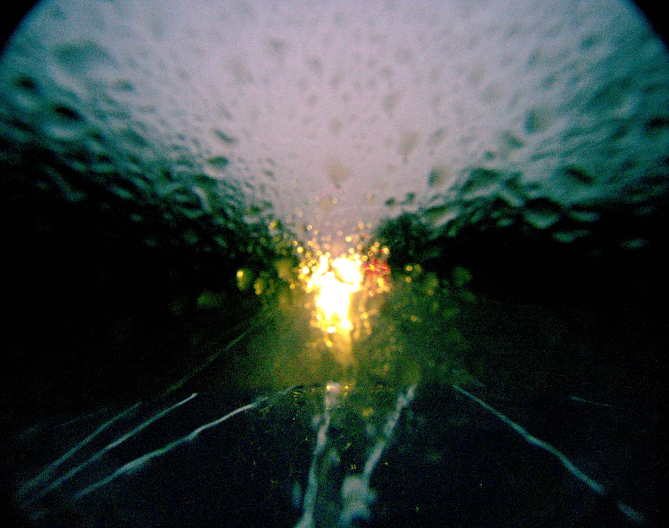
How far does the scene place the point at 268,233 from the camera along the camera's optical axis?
41389mm

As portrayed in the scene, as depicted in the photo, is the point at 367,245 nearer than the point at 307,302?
No

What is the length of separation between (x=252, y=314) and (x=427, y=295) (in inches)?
311

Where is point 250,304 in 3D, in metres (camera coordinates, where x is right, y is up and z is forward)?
(-3.89, -1.70, 10.68)

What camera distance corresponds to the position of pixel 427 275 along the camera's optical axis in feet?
76.7

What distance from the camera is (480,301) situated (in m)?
9.12

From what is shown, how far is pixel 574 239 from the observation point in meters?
10.2

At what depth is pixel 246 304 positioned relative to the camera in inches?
415

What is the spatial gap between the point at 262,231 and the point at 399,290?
32.9m

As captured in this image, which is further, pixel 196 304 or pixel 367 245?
pixel 367 245

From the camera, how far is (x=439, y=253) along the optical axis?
78.0ft

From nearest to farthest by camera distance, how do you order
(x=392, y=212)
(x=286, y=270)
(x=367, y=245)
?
1. (x=286, y=270)
2. (x=392, y=212)
3. (x=367, y=245)

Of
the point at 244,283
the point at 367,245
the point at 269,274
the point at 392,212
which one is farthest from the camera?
the point at 367,245

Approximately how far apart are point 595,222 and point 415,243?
59.2ft

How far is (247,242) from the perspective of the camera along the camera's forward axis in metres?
29.6

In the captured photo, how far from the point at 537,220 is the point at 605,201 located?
259 centimetres

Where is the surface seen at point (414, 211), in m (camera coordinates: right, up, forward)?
(14.86, 10.39, 44.40)

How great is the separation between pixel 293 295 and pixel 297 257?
93.9 ft

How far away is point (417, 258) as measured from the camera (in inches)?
1167

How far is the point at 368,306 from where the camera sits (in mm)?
8958

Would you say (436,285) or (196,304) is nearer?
(196,304)

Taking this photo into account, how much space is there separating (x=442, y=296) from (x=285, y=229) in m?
70.2

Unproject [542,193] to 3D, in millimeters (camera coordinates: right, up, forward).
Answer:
(14516, 5132, 16459)
